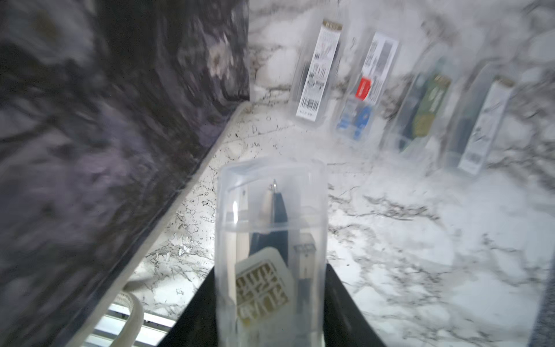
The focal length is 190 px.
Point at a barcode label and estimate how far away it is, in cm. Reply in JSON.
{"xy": [384, 46], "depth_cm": 25.2}
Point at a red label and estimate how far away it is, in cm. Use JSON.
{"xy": [363, 90], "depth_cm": 25.2}
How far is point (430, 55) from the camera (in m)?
0.252
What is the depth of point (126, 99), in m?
0.099
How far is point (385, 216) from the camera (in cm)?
25.7
